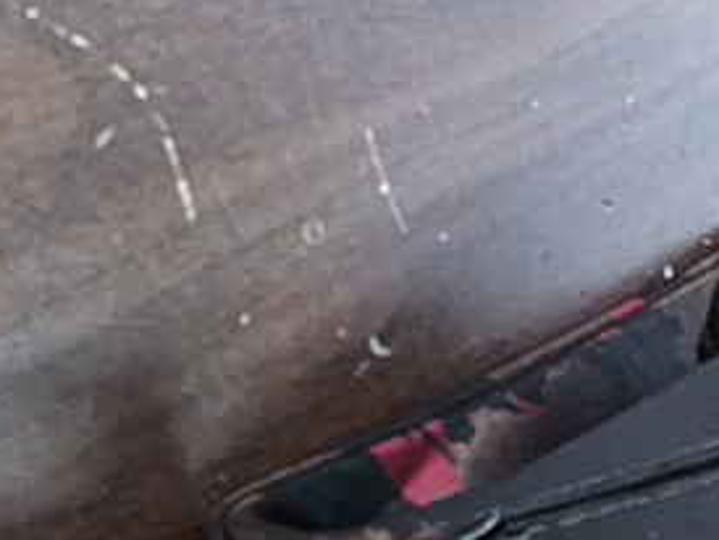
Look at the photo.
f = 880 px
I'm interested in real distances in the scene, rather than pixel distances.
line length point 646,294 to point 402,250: 0.08 meters
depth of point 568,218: 0.18 meters
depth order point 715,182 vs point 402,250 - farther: Point 715,182
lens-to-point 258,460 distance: 0.13 meters
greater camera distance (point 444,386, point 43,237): Point 444,386
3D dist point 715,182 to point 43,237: 0.18 meters
